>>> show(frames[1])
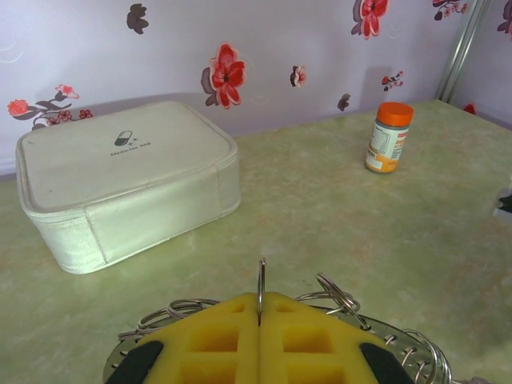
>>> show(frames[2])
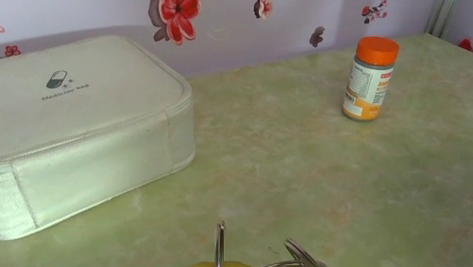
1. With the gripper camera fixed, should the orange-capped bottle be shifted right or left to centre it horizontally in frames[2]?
Left.
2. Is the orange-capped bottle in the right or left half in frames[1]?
Right.
